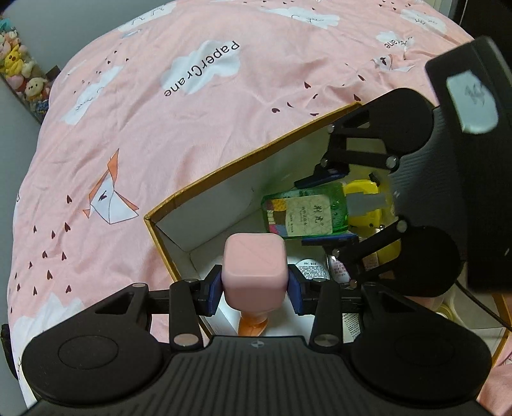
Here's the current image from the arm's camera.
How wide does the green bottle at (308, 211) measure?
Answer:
4.3 centimeters wide.
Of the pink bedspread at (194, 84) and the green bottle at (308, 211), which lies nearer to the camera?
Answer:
Pretty sure it's the green bottle.
